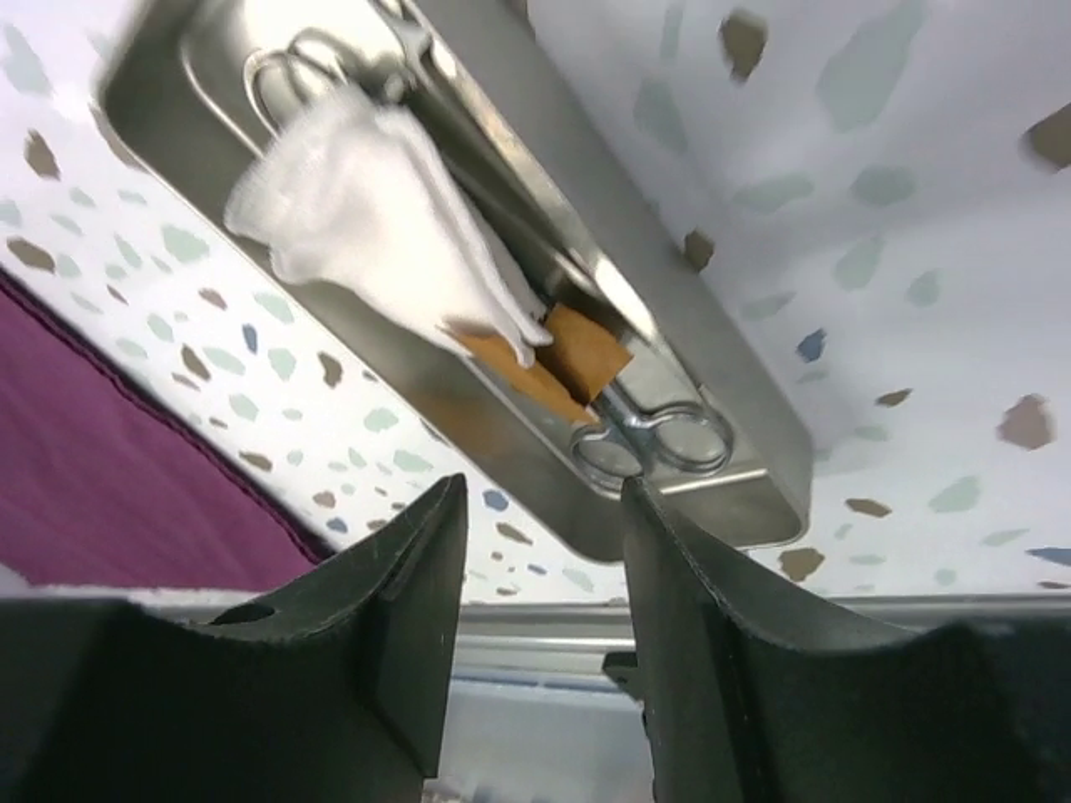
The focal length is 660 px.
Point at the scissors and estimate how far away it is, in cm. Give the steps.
Location: (626, 427)
Endpoints: (581, 426), (721, 467)
Apparent span = sqrt((721 - 581)^2 + (467 - 426)^2) = 146 px
Actual span ≈ 4.9 cm
Depth = focal length * actual span / apparent span = 660 * 4.9 / 146 = 22.2 cm
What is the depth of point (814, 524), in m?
0.229
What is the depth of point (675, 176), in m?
0.150
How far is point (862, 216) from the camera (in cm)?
14.4
